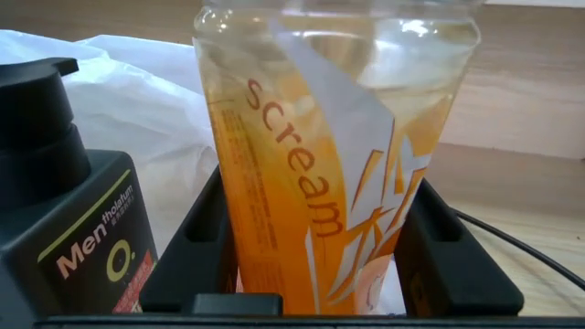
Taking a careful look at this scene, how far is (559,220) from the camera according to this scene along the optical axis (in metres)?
0.245

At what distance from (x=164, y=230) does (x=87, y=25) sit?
33.5 cm

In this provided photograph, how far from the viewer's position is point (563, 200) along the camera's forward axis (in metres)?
0.268

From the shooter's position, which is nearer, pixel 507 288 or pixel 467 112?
pixel 507 288

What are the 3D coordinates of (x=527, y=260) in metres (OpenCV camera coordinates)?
(0.166, 0.068, 0.206)

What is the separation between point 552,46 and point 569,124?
0.094 meters

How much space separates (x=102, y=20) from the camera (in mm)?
364

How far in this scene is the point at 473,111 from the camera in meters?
0.342

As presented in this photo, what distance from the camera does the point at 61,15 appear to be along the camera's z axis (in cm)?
36.9

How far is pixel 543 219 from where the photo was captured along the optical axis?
0.245 m

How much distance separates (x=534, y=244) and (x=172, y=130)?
10.81 inches

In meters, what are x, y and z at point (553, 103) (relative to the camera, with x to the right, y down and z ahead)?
(0.286, -0.066, 0.320)

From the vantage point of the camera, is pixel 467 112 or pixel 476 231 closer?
pixel 476 231

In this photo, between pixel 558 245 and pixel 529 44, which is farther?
pixel 529 44

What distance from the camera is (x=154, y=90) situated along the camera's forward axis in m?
0.171

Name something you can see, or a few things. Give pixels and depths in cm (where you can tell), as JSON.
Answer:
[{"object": "drink bottle", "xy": [311, 183]}, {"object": "bag", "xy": [137, 73], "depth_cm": 15.8}, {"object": "pump bottle", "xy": [64, 238]}]

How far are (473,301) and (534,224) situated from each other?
0.239m

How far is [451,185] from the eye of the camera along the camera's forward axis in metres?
0.284
